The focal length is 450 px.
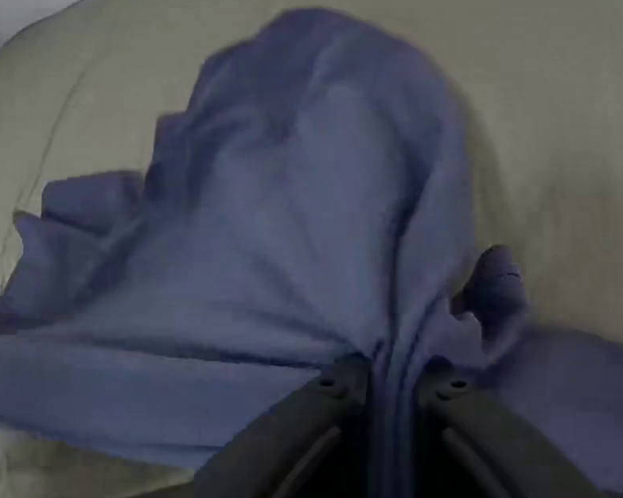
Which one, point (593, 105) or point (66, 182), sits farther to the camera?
point (66, 182)

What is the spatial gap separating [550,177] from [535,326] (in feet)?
0.28

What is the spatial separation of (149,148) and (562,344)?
37.5 centimetres

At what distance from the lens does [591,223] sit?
19.7cm

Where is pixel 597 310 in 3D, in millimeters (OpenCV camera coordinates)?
(129, 34, 180)

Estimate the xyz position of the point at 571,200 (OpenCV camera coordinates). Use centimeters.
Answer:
(13.4, -2.2, 20.7)

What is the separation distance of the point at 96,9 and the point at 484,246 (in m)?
0.97

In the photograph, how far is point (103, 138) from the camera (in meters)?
0.47

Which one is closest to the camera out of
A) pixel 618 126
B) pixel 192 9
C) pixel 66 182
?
pixel 618 126

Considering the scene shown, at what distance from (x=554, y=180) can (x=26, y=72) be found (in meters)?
1.03

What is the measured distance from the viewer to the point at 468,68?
0.28 m

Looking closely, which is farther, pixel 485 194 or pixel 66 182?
pixel 66 182

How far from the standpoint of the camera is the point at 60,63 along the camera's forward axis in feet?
2.37

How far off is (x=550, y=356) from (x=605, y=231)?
7.9 centimetres

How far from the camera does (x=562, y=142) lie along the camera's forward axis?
0.731 feet

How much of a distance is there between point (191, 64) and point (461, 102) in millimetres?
314

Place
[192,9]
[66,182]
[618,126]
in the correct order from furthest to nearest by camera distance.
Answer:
1. [192,9]
2. [66,182]
3. [618,126]

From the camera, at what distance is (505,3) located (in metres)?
0.29

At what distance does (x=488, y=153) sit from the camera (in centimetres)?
24.3

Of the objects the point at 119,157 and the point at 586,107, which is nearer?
the point at 586,107

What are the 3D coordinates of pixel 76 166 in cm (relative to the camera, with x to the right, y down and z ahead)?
(-26.4, -7.9, 46.2)

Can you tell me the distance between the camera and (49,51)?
82.1 cm

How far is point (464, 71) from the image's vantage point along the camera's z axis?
0.917ft
